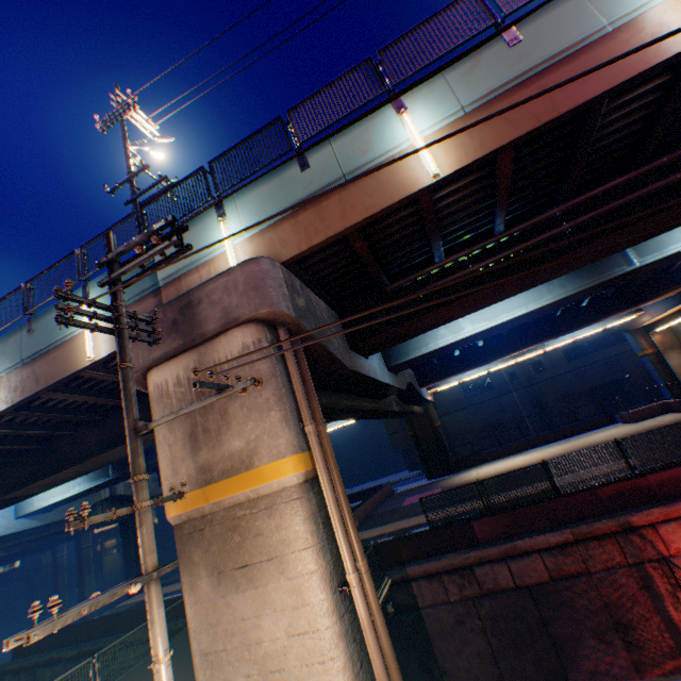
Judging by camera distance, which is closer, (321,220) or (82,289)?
(321,220)

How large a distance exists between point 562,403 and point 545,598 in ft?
117

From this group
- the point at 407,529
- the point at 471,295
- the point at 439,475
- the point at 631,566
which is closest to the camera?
the point at 471,295

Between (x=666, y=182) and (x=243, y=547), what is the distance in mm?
12522

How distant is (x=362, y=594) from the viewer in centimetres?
577

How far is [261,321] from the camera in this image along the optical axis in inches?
281

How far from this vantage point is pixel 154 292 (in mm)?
9250

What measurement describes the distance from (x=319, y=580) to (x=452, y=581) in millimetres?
9698

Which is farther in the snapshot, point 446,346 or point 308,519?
point 446,346

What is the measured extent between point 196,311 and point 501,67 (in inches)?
323

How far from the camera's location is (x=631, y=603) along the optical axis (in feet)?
35.8

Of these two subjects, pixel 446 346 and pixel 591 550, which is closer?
pixel 591 550

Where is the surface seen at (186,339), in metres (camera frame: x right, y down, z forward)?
(-3.35, -0.01, 7.43)

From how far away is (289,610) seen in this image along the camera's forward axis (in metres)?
5.66

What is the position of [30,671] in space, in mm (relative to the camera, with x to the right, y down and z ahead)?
(-16909, 18069, 18562)

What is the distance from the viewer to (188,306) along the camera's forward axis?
760 centimetres

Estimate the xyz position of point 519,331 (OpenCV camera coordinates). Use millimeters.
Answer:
(12786, -645, 24281)

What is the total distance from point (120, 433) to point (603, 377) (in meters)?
47.7

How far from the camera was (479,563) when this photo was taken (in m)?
12.5

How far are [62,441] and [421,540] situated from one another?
15367 millimetres

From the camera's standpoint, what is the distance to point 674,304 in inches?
901

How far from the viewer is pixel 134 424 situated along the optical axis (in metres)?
5.33

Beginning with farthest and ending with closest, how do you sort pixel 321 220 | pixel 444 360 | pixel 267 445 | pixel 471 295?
pixel 444 360 > pixel 471 295 > pixel 321 220 > pixel 267 445
